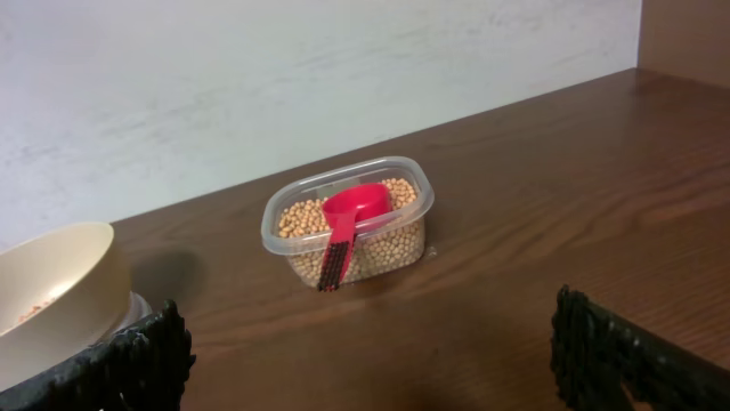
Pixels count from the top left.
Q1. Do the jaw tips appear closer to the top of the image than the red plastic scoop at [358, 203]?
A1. No

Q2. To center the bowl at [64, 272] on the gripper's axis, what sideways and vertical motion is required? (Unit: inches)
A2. left by 12.0, down by 5.8

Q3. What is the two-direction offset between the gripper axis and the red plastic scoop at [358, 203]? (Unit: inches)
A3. left by 0.2, down by 3.0

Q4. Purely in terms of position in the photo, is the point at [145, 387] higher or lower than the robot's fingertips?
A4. Lower

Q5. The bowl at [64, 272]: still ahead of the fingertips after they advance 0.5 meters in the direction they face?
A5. No

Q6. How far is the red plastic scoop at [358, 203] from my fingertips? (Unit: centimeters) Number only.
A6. 26.3

